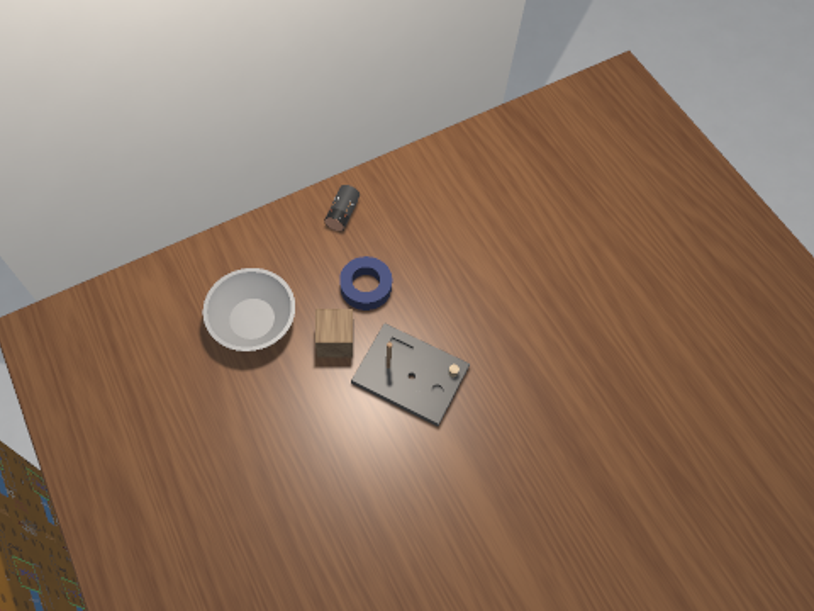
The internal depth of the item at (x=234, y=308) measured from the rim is 1.0 inches.
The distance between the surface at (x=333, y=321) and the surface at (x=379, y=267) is 3.7 inches.
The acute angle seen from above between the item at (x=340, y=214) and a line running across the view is 70 deg.
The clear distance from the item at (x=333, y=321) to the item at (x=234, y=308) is 0.9 inches.
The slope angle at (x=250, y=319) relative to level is 0 deg.
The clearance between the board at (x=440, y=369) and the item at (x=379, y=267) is 0.9 inches.
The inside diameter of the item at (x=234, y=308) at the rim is 3.6 inches.
